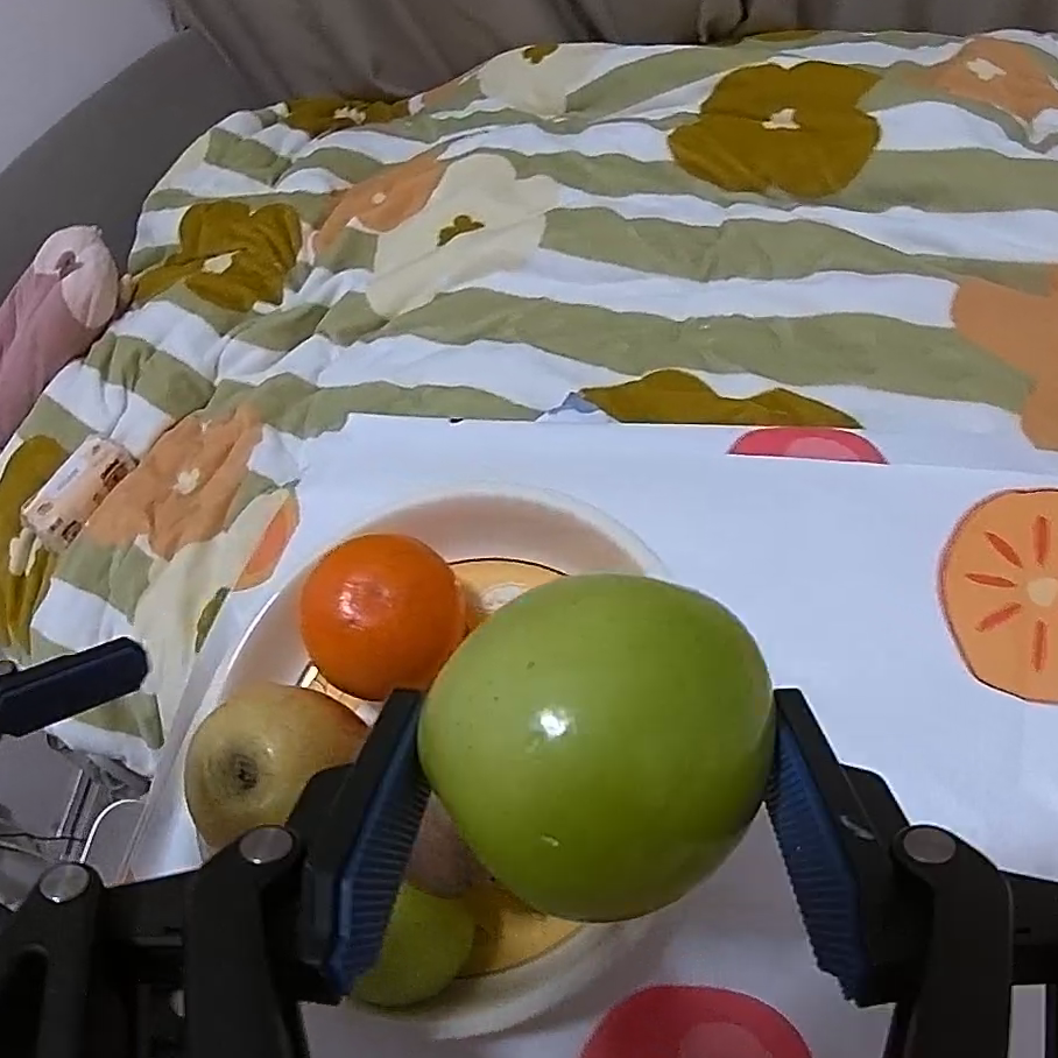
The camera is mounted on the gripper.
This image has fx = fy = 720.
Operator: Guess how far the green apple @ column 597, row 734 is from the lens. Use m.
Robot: 0.090 m
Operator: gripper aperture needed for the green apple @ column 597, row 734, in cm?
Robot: 5.2 cm
